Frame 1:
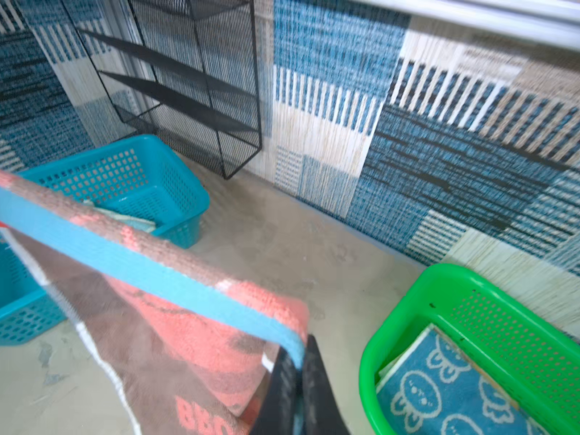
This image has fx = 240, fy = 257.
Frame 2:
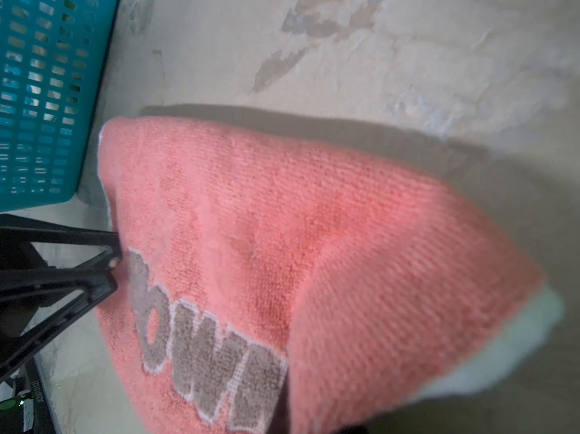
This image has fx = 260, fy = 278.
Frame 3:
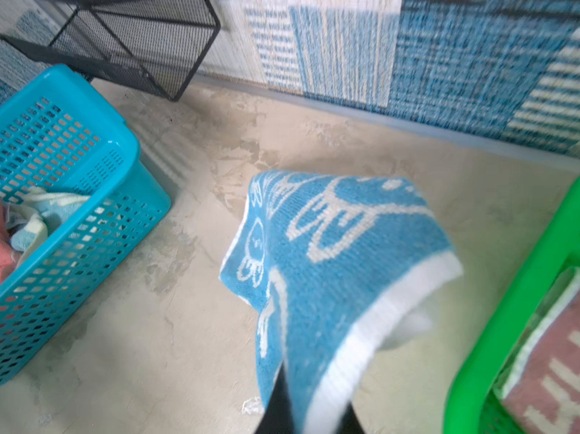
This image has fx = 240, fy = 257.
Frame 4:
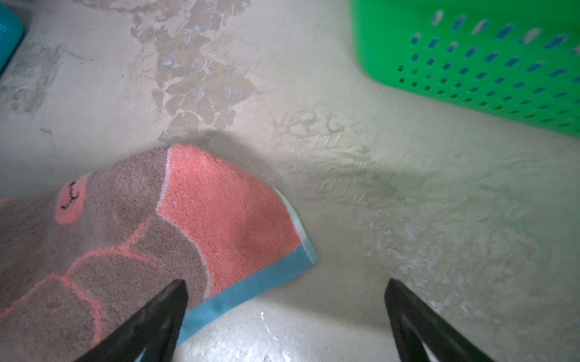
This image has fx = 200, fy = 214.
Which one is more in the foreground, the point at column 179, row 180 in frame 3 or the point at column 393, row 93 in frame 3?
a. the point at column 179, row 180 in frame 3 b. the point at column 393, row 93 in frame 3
b.
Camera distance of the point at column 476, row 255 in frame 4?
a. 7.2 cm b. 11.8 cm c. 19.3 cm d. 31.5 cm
b.
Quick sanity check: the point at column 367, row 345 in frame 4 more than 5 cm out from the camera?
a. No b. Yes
b.
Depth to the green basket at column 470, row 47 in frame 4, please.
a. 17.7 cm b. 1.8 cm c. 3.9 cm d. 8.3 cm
d.
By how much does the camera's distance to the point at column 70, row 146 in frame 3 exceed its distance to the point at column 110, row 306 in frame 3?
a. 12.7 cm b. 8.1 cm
b.
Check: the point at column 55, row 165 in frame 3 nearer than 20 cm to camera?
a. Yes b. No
b.
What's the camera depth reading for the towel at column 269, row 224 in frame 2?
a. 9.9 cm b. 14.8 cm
a.
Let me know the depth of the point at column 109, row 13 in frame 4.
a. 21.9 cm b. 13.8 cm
a.
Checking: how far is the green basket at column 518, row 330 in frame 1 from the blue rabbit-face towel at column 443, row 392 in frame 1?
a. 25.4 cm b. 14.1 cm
b.
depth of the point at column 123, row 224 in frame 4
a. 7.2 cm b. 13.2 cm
b.
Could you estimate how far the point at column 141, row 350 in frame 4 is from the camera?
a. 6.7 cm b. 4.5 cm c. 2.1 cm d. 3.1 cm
a.
